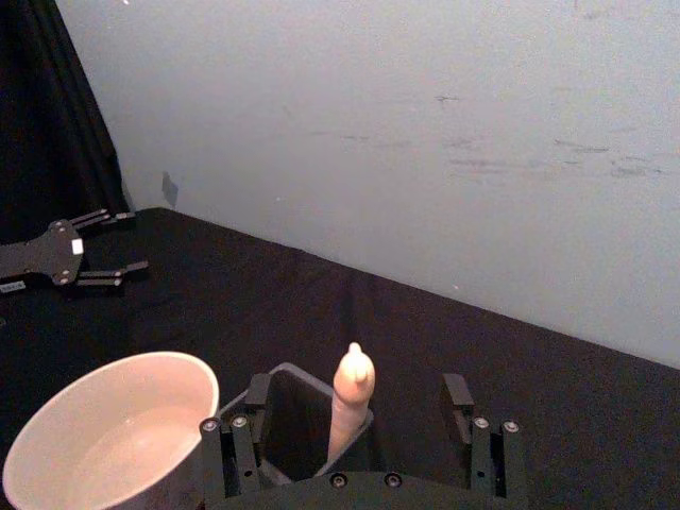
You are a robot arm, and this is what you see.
The point at 104,166 or the holder near 282,425: which one is nearer the camera? Reply in plain English. It may not be in the frame, in which case answer 'can't see it'.
Answer: Pretty sure it's the holder near 282,425.
I want to know how far the point at 152,210 is from the camera. Use cm. Reply in plain English.
Answer: Close to 88.6 centimeters.
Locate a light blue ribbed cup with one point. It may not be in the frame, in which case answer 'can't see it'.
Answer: can't see it
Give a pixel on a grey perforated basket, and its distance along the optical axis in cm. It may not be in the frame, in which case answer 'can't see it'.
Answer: can't see it
